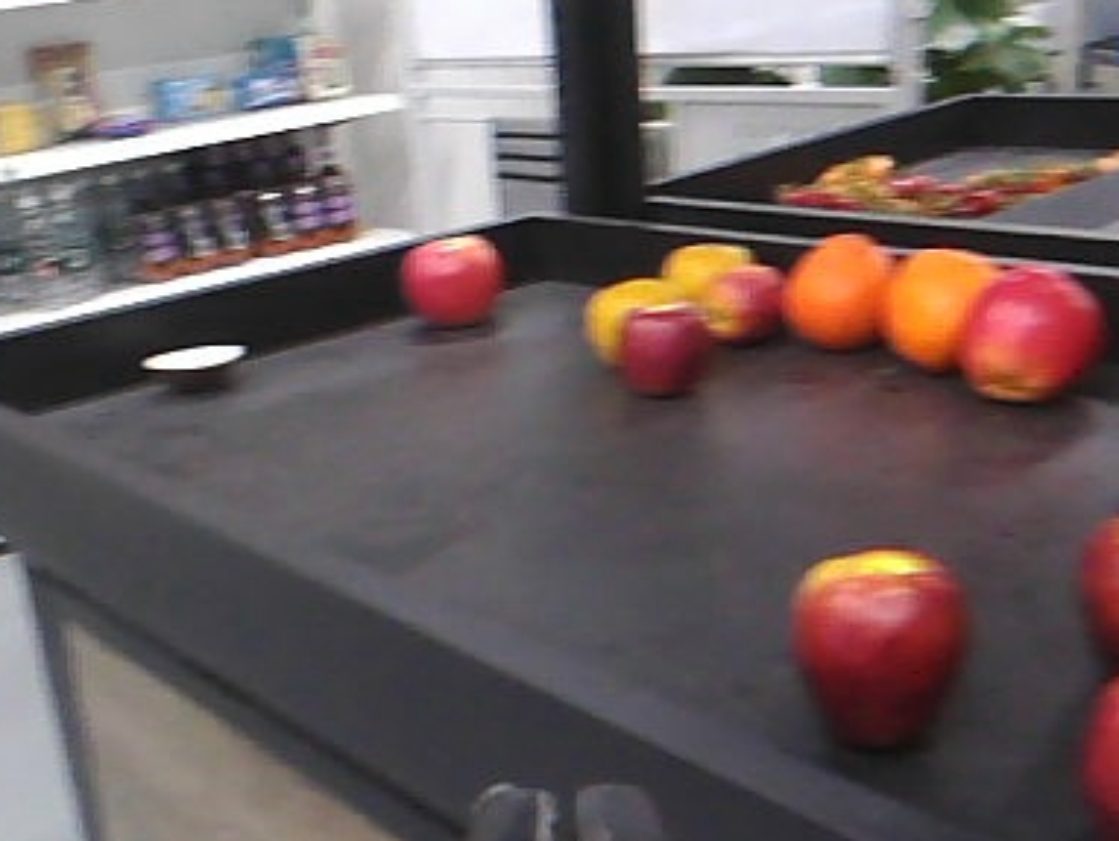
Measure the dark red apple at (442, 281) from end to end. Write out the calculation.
Actual size ~ 9.8 cm
Edge pixels: (402, 281), (502, 281)
Size in pixels = 502 - 402 = 100 px
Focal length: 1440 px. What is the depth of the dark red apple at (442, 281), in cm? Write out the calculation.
Depth = focal length * actual size / size in pixels = 1440 * 9.8 / 100 = 141.1 cm
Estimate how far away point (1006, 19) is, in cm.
285.4
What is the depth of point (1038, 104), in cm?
203.0
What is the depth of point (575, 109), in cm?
155.9
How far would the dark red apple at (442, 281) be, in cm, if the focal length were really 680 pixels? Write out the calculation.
Depth = focal length * actual size / size in pixels = 680 * 9.8 / 100 = 66.6 cm
